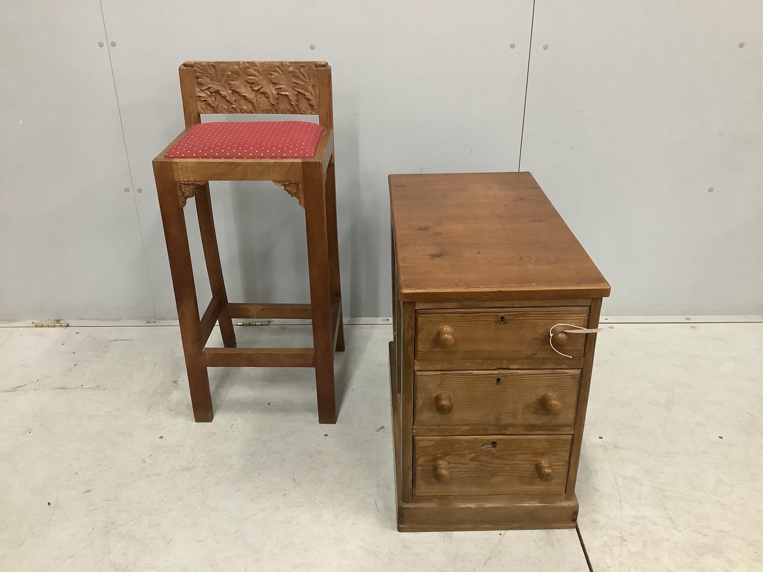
<question>Camera distance of the white string on tag at pixel [569, 331]? Tell me briefly.</question>
<answer>Roughly 177 cm.</answer>
<question>Camera distance of the spot at pixel [515, 392]? Tell me briefly.</question>
<answer>Roughly 185 cm.</answer>
<question>Camera distance of the spot at pixel [454, 293]? Tell me briefly.</question>
<answer>Roughly 173 cm.</answer>
<question>Camera distance of the carved back rest at pixel [256, 89]? Tell me briefly.</question>
<answer>Roughly 228 cm.</answer>
<question>Camera distance of the wooden top of chest at pixel [485, 241]? Tell me briefly.</question>
<answer>Roughly 191 cm.</answer>
<question>Camera distance of the pine chest of drawers at pixel [487, 352]? Tell me briefly.</question>
<answer>Roughly 181 cm.</answer>
